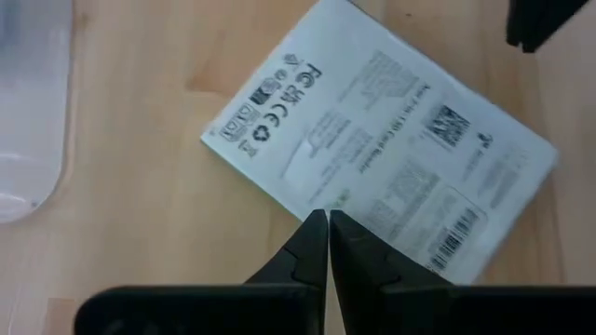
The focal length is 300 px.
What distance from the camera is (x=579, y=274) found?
0.13 metres

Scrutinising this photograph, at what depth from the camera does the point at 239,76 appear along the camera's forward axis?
14.2cm

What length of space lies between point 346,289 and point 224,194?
0.07m

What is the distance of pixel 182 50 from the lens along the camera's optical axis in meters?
0.14

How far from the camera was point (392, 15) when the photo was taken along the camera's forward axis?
0.487 feet

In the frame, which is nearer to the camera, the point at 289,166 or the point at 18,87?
the point at 289,166

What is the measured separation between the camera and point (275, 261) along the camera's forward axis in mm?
67

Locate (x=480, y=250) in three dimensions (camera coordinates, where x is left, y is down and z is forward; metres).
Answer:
(-0.067, 0.030, 0.111)

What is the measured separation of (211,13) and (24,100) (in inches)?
3.76

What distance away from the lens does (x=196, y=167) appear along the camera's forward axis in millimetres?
131

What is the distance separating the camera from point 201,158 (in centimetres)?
13.2

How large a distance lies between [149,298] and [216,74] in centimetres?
12.6

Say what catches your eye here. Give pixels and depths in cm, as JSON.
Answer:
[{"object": "flat white printed box", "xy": [381, 158], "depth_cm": 11.4}]

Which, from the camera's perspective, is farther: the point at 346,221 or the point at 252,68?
the point at 252,68

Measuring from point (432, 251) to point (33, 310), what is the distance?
0.16m

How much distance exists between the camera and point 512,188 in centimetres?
11.4

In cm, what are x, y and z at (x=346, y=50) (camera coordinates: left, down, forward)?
(-1.9, -4.9, 12.3)

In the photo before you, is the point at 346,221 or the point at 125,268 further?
the point at 125,268
